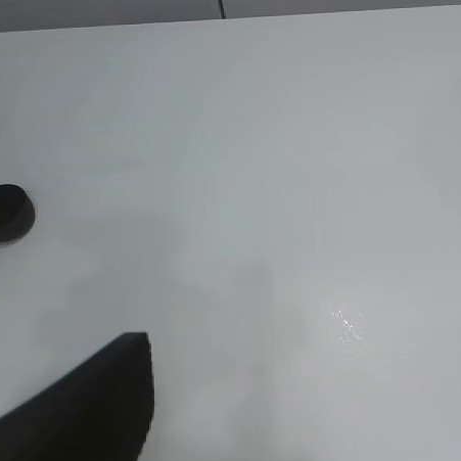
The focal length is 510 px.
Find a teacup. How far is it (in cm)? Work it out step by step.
Pixel: (2, 214)
Edges: (5, 184), (5, 242)
Size in the image = 242 - 184 = 58 px
Real size: about 4.9 cm
Distance = focal length * real size / size in the image = 510 * 4.9 / 58 = 43.1 cm
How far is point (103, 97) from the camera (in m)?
0.525
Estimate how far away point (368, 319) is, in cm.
38.2
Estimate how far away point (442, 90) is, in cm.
52.4
